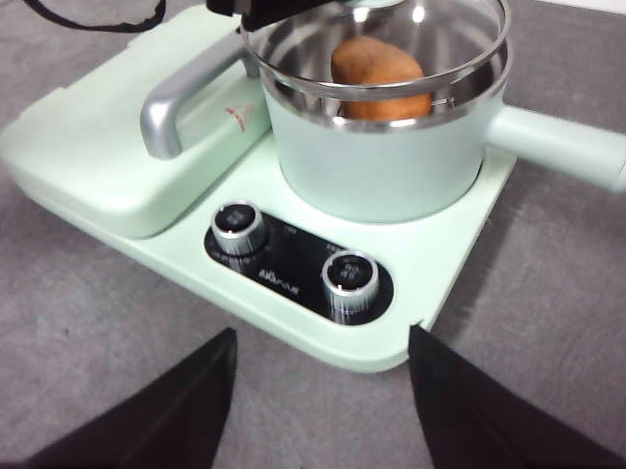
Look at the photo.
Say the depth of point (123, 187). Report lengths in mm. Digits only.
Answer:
305
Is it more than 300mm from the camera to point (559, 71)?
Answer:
Yes
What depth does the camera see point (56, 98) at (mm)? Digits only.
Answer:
382
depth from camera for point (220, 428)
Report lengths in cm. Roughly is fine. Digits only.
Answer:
11
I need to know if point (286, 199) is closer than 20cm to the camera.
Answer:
No
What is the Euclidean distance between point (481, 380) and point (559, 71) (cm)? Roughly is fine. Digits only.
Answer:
51
